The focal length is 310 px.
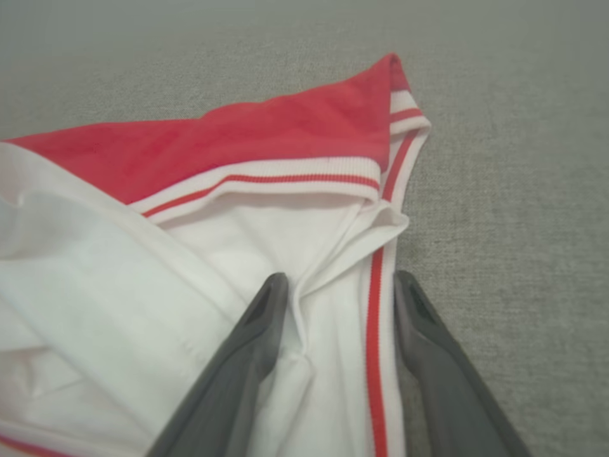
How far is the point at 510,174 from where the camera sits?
0.346 feet

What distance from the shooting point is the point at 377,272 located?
9.8 centimetres

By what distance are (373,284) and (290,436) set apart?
0.157 ft

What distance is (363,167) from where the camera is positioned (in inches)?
4.24

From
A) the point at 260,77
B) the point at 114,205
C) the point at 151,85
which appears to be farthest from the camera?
the point at 151,85

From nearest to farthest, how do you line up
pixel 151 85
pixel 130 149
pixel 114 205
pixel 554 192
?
pixel 554 192 < pixel 114 205 < pixel 130 149 < pixel 151 85

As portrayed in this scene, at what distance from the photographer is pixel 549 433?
0.210 ft

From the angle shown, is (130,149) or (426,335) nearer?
(426,335)

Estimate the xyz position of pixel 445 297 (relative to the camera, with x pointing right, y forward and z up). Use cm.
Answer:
(4.2, 8.8, -2.0)

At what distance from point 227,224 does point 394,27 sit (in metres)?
0.16

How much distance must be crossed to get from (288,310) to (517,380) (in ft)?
0.21

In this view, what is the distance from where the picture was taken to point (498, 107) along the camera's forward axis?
12.7cm

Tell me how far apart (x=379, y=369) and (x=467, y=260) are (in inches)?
1.71

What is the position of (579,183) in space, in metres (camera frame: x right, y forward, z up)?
(0.093, 0.097, 0.016)

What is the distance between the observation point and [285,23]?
229 mm

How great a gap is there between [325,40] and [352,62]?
1.48 inches

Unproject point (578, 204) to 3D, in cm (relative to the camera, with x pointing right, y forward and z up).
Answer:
(8.9, 9.3, 0.8)

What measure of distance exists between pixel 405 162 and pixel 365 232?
3.7 cm

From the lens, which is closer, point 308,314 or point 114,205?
point 308,314

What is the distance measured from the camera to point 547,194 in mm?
97

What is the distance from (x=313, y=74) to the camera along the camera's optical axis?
0.570ft

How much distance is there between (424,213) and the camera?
10.6 cm

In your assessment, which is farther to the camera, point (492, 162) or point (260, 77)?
point (260, 77)
